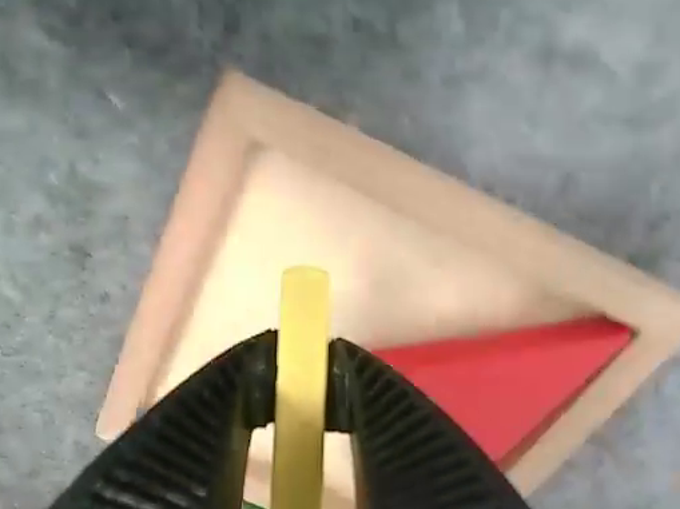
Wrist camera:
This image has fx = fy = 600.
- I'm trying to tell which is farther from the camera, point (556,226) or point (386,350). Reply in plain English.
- Point (386,350), it's more distant.
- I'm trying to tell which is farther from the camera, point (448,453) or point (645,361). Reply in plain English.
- Point (645,361), it's more distant.
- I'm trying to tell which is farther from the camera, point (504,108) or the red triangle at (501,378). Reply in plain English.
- The red triangle at (501,378), it's more distant.
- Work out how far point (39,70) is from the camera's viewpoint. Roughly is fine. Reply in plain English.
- Looks like 14 centimetres.
